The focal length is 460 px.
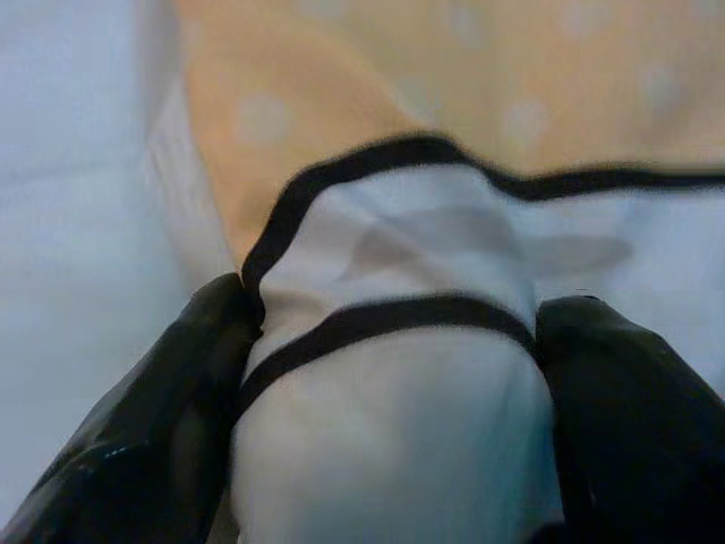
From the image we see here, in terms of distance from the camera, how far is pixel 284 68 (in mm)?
85

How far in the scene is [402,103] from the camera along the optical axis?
8.3 cm

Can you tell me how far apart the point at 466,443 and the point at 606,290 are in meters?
0.056

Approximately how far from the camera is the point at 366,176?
0.078 meters

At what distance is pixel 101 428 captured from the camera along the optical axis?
60 mm

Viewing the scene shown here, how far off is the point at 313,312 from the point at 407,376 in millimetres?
20

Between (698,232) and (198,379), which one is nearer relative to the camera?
(198,379)

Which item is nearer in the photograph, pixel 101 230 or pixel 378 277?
pixel 378 277

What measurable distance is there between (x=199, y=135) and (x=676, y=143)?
104mm

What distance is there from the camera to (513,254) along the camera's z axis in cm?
8.2

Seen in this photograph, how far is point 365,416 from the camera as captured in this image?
0.214ft

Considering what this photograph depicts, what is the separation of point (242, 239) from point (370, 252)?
27mm

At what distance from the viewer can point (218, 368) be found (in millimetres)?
73

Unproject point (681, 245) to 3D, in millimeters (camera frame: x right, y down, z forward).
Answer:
(69, -6, 102)

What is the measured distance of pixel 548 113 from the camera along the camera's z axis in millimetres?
100

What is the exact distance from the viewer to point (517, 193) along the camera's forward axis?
93 millimetres

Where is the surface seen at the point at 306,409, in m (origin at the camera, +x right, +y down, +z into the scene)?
(-0.009, 0.020, 0.066)

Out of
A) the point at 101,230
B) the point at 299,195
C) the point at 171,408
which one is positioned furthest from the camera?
the point at 101,230

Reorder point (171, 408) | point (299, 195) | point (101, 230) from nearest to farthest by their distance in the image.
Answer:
1. point (171, 408)
2. point (299, 195)
3. point (101, 230)

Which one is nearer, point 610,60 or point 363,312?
point 363,312

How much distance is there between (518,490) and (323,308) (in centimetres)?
4.0

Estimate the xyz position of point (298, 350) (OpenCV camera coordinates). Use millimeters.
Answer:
(-11, 12, 73)

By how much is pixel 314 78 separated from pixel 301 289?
39 millimetres
